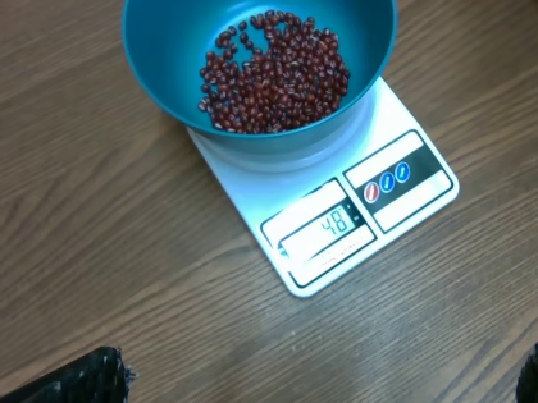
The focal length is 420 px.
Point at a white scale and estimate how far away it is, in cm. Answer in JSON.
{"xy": [329, 202], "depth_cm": 31.0}
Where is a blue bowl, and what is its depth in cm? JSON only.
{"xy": [176, 23], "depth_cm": 29.2}
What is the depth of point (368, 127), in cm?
32.2
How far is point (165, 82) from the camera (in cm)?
27.8
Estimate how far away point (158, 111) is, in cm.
35.1
